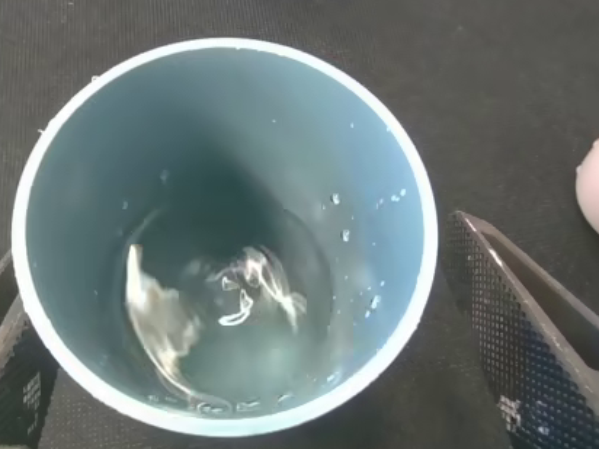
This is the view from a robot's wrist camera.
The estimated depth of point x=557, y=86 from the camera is 24 cm.
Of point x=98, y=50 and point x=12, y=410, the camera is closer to point x=12, y=410.
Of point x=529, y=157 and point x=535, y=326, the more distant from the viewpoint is point x=529, y=157.
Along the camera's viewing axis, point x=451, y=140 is 22 cm out.
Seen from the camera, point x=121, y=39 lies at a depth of 21 cm.
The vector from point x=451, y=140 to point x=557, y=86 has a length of 6 cm.
